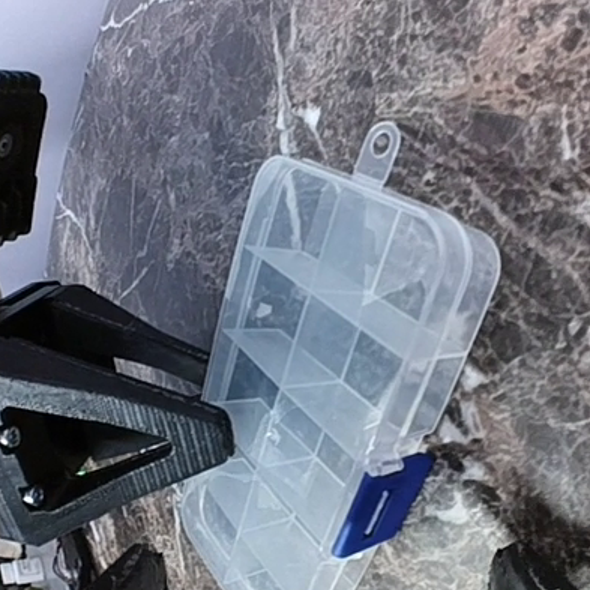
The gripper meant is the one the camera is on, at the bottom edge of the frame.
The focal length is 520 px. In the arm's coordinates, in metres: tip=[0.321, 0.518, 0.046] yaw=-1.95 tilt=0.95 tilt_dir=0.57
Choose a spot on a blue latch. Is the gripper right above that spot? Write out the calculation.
Blue latch: at (382, 503)
Where the gripper would land: (424, 535)
Error right in the image ≈ -0.003 m
Error up in the image ≈ 0.011 m
Image right, in the arm's axes = (cos(yaw), sin(yaw)) = (cos(-1.95), sin(-1.95)) = (-0.370, -0.929)
Image up, in the arm's axes = (-sin(yaw), cos(yaw)) = (0.929, -0.370)
Move = error right · image right + error up · image up = -0.003 · (-0.370, -0.929) + 0.011 · (0.929, -0.370) = (0.011, -0.001) m
Target = tip + move = (0.321, 0.518) + (0.011, -0.001) = (0.332, 0.517) m
Length of the move = √(0.011² + (-0.001)²) = 0.011 m
Lined up (within 0.02 m)? 0.011 < 0.02, so yes
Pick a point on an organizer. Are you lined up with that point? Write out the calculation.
Organizer: at (359, 293)
Where the gripper would land: (424, 535)
Error right in the image ≈ -0.008 m
Error up in the image ≈ 0.057 m
Image right, in the arm's axes = (cos(yaw), sin(yaw)) = (cos(-1.95), sin(-1.95)) = (-0.370, -0.929)
Image up, in the arm's axes = (-sin(yaw), cos(yaw)) = (0.929, -0.370)
Move = error right · image right + error up · image up = -0.008 · (-0.370, -0.929) + 0.057 · (0.929, -0.370) = (0.056, -0.014) m
Target = tip + move = (0.321, 0.518) + (0.056, -0.014) = (0.377, 0.504) m
Length of the move = √(0.056² + (-0.014)²) = 0.058 m
Lined up (within 0.02 m)? 0.058 ≥ 0.02, so no
